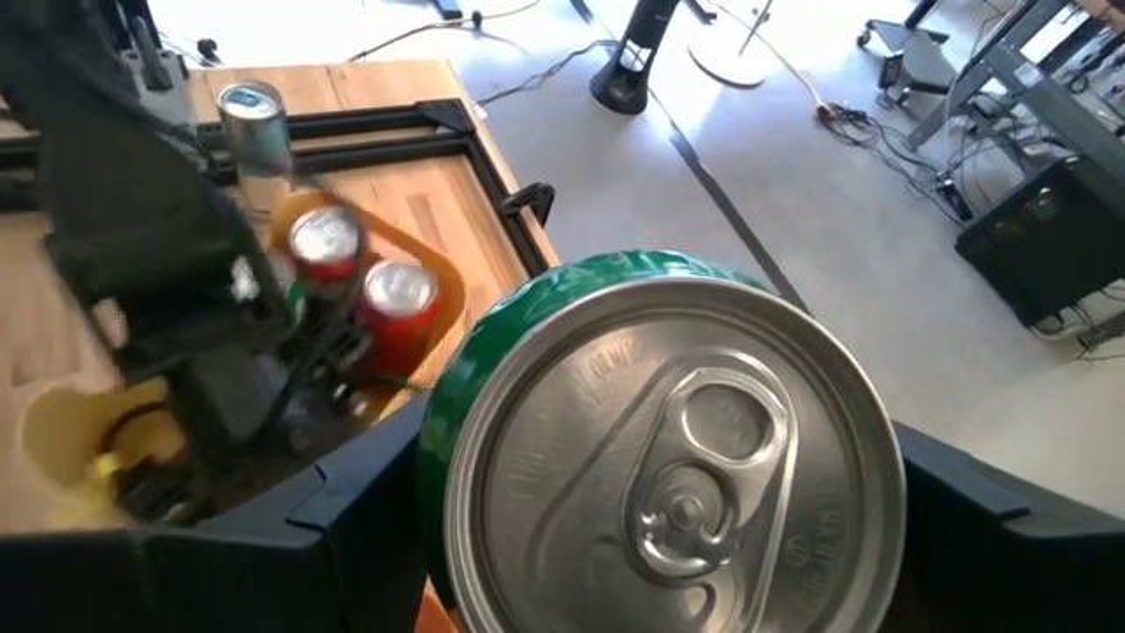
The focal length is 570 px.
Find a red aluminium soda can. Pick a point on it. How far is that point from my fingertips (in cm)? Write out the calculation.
Where the fingertips would meet: pixel (628, 414), depth ≈ 10.9 cm
Red aluminium soda can: pixel (399, 298), depth ≈ 44.8 cm
Forward = object depth − fingertip depth = 44.8 − 10.9 = 33.9 cm
Right of the fingertips ≈ -14.7 cm
Down from the fingertips ≈ -3.4 cm
Distance = √(forward² + right² + down²) = √(33.9² + (-14.7)² + (-3.4)²) = 37.1 cm
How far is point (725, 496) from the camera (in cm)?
7.4
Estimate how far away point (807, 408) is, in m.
0.08
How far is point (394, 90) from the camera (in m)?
0.74
